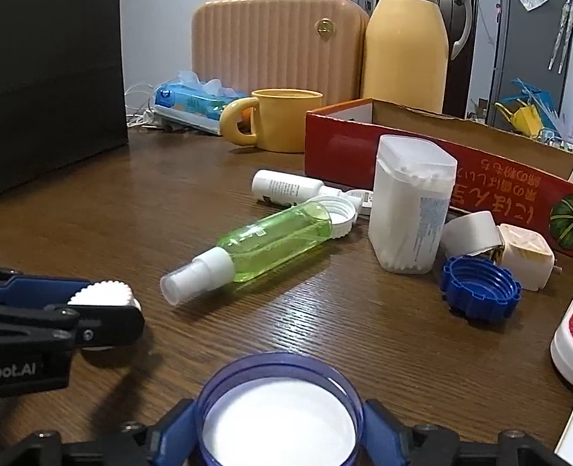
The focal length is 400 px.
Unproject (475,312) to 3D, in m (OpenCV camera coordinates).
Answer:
(0.111, 0.042, 0.213)

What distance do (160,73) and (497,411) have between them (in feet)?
11.817

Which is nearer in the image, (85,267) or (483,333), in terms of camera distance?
(483,333)

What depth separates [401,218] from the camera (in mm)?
248

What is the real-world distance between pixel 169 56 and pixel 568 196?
11.180 ft

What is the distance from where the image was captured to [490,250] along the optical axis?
0.258m

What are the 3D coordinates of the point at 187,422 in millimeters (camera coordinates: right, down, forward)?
(-32, 60, 115)

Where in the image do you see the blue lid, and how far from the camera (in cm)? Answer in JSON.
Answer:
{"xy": [278, 426], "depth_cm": 14.7}

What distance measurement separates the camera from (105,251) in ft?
0.927

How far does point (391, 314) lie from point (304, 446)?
0.107m

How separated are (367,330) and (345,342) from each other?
0.055 feet

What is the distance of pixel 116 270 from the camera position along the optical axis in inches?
10.15

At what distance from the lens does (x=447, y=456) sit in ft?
0.236

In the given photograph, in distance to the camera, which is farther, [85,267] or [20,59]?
[20,59]

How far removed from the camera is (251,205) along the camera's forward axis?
35.6cm

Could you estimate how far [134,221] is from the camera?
0.328 m

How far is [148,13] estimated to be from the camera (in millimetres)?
2974

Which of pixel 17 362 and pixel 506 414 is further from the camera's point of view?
pixel 506 414
